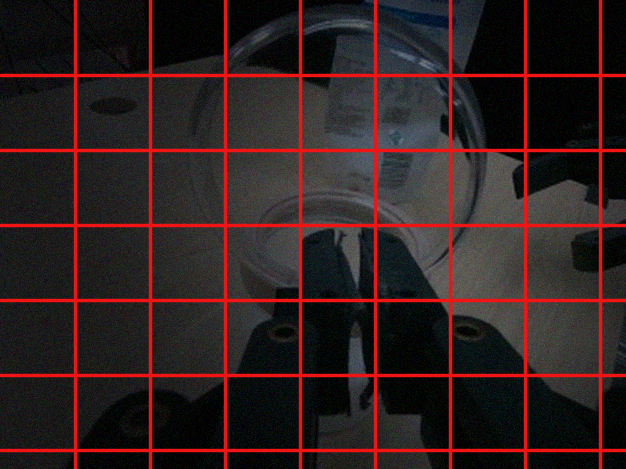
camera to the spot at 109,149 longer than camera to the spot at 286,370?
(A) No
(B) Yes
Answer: B
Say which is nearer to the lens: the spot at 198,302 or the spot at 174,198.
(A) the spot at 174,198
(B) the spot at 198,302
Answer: B
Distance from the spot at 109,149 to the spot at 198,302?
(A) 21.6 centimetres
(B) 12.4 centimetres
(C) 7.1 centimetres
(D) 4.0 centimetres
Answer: A
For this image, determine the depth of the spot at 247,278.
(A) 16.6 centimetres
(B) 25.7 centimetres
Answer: A
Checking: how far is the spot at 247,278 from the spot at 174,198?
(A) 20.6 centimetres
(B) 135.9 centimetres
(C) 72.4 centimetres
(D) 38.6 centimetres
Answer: A
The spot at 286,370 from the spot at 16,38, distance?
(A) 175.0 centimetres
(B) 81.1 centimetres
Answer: A
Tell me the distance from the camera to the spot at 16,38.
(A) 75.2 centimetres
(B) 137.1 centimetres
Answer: B
